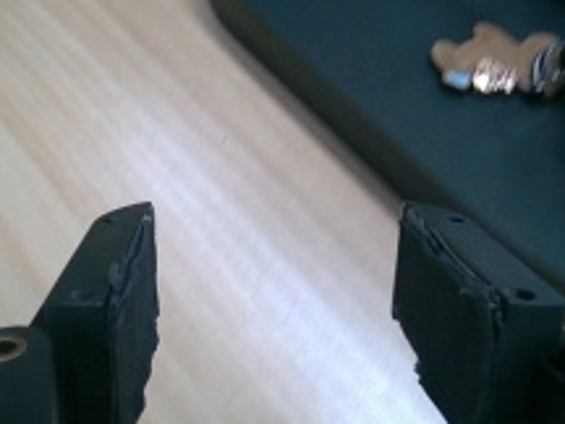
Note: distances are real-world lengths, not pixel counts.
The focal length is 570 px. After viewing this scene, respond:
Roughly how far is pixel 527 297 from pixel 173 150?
0.19 metres

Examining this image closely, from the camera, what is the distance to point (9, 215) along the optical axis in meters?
0.23

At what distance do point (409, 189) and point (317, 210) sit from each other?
0.04 m

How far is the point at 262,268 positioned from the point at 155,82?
4.14 inches

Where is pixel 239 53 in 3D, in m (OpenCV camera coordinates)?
(-0.021, -0.075, 0.269)

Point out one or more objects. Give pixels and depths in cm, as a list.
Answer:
- tray (357,45): 27.2 cm
- keys (495,64): 26.2 cm

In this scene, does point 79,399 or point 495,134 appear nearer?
point 79,399

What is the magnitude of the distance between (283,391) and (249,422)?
0.02 metres

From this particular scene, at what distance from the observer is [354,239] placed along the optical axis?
0.23m

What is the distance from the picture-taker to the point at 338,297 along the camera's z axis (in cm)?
21.5

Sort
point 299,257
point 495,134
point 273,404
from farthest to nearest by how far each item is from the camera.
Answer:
point 495,134
point 299,257
point 273,404

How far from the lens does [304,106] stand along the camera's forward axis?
25.4cm

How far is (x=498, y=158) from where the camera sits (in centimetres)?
24.3

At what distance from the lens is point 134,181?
23.6 cm

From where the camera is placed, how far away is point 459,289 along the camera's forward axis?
83 mm

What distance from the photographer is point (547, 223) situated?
0.755 feet

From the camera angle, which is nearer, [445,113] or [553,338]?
[553,338]

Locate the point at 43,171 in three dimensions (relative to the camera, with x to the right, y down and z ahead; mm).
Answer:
(-104, -18, 237)
